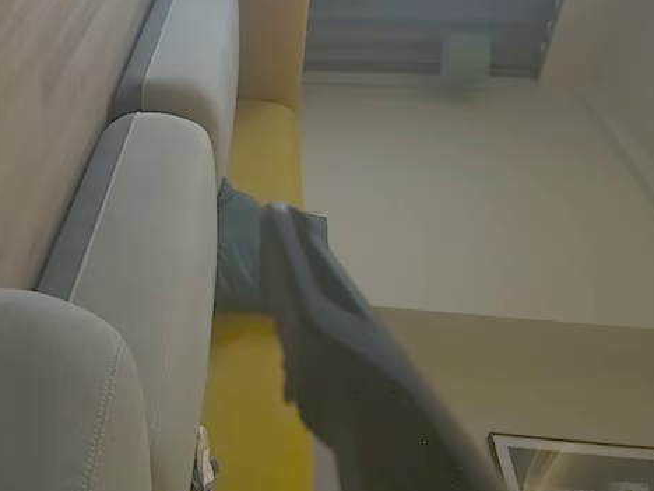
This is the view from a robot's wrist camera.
- What's the length of the vector from pixel (513,154) to the seat @ (37,486)? Use m. Answer in a sentence.
- The segment joining pixel (513,154) and the seat @ (37,486) has a length of 3.26 m.
- Estimate the distance between the camera and the seat @ (37,486). Use m. Tell me briefly.
- The seat @ (37,486) sits 0.59 m from the camera.
- Depth to pixel (220,186), please. Use m. Tell me briefly.
- Along the camera's viewing axis, pixel (220,186) is 2.20 m out.
